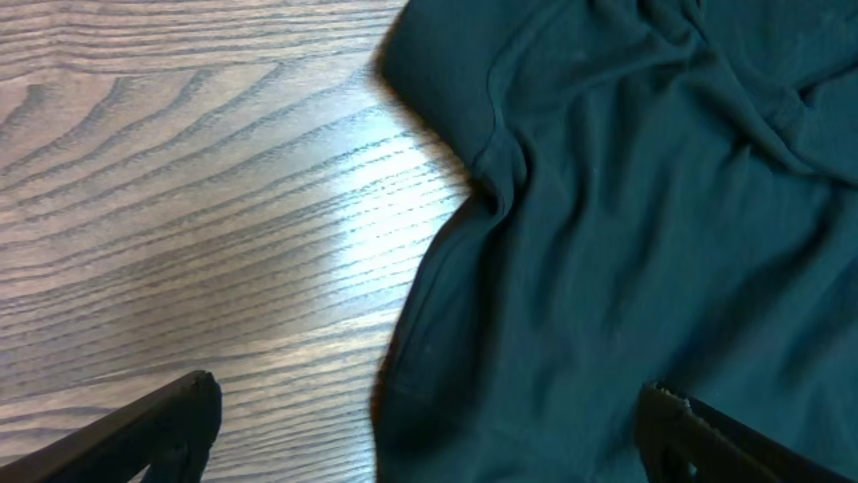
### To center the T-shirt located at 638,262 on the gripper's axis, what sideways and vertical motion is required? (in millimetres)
114 to the right, 42 down

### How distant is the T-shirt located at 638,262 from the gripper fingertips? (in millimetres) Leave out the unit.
184

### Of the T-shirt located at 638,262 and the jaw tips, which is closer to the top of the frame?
the T-shirt located at 638,262

